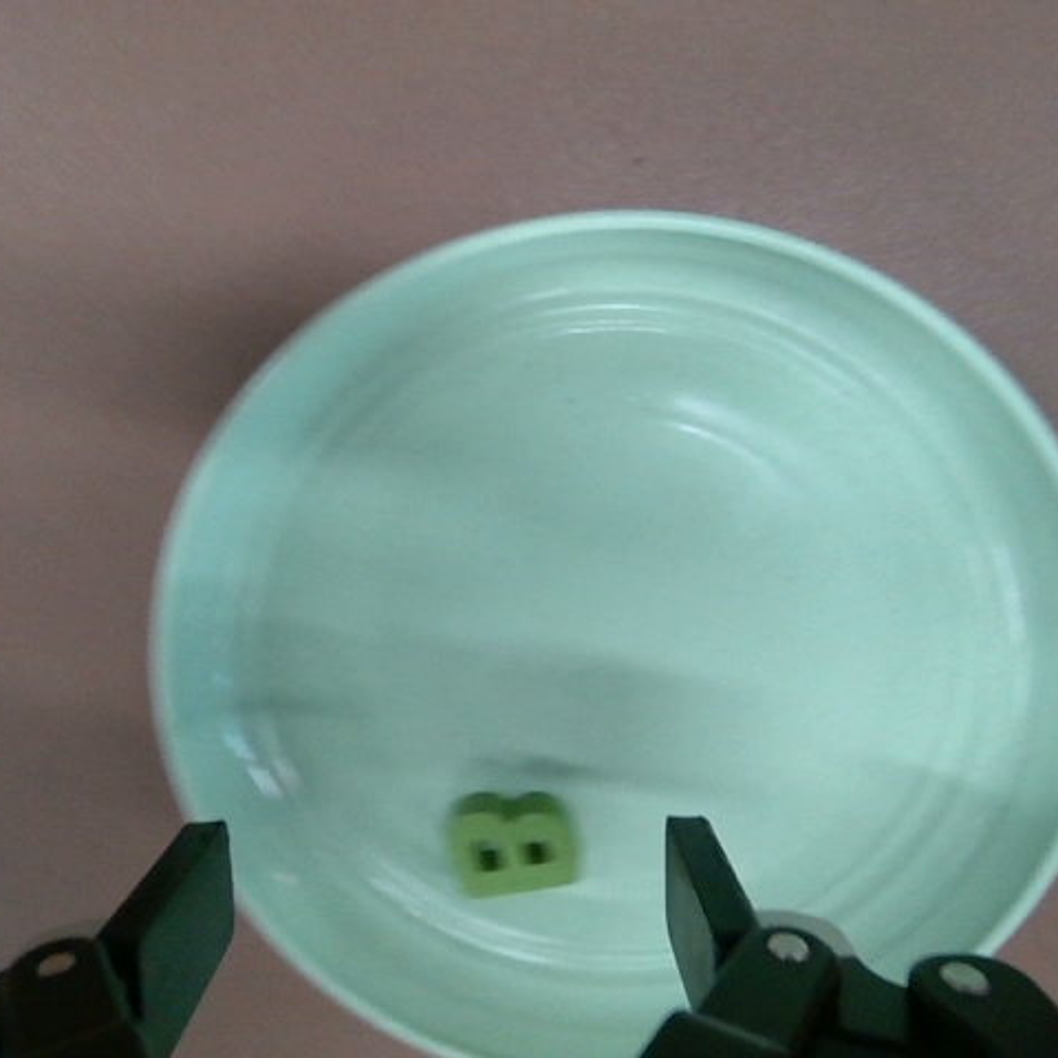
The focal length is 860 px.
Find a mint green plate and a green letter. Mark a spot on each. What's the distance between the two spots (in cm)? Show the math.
Mint green plate: at (675, 508), depth: about 18.9 cm
Green letter: at (514, 843), depth: about 20.5 cm
Offset across the image: about 8.8 cm
Depth offset = 20.5 - 18.9 = 1.6 cm
Straight-line distance = sqrt(offset across the image^2 + depth offset^2) = sqrt(8.8^2 + 1.6^2) = 8.9 cm
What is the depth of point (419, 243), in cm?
18.4
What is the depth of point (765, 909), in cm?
20.7
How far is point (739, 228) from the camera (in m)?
0.15
